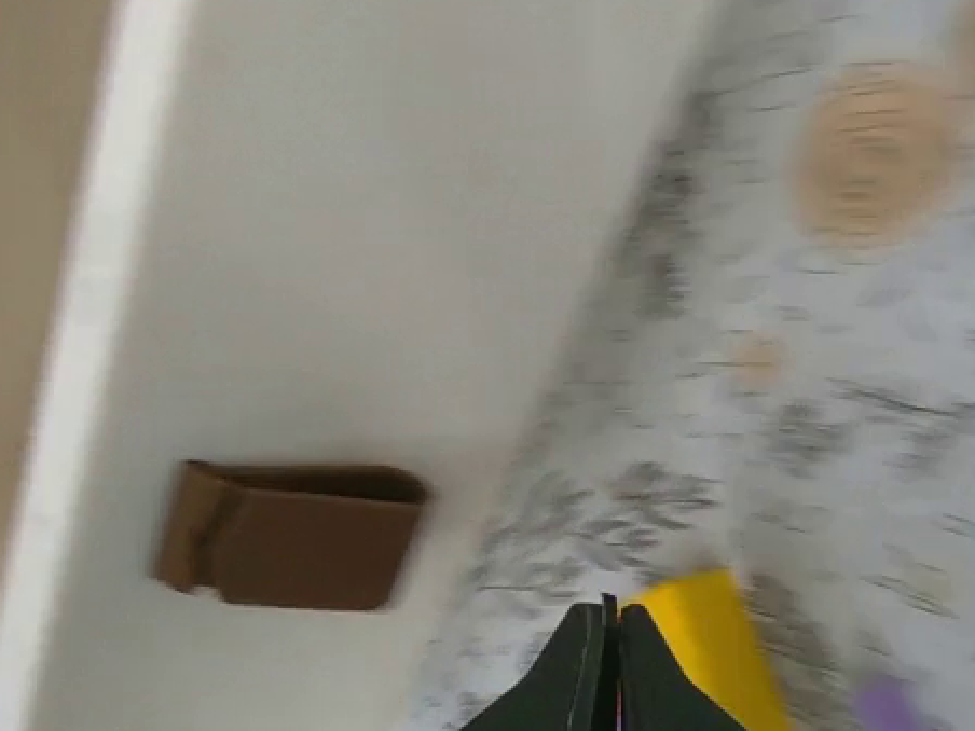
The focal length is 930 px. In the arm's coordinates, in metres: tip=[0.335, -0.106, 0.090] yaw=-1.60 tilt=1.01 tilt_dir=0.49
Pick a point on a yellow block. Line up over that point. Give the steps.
Yellow block: at (695, 609)
Where the gripper would land: (839, 564)
Error right in the image ≈ -0.026 m
Error up in the image ≈ -0.011 m
Image right, in the arm's axes = (cos(yaw), sin(yaw)) = (cos(-1.60), sin(-1.60)) = (-0.029, -1.000)
Image up, in the arm's axes = (-sin(yaw), cos(yaw)) = (1.000, -0.029)
Move = error right × image right + error up × image up = -0.026 × (-0.029, -1.000) + (-0.011) × (1.000, -0.029) = (-0.010, 0.026) m
Target = tip + move = (0.335, -0.106) + (-0.010, 0.026) = (0.325, -0.080) m
Length of the move = √((-0.010)² + 0.026²) = 0.028 m
Lined up to begin with (within 0.02 m)? 0.028 ≥ 0.02, so no
